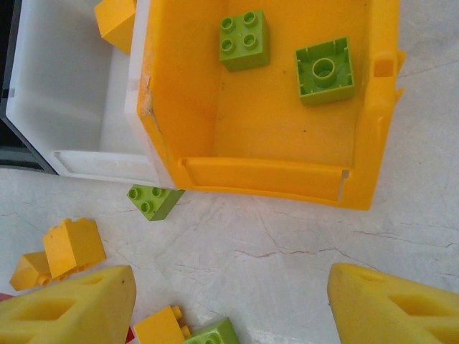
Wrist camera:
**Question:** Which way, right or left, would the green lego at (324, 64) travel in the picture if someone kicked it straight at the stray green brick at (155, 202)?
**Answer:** left

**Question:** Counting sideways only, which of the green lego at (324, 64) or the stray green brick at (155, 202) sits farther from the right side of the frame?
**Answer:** the stray green brick

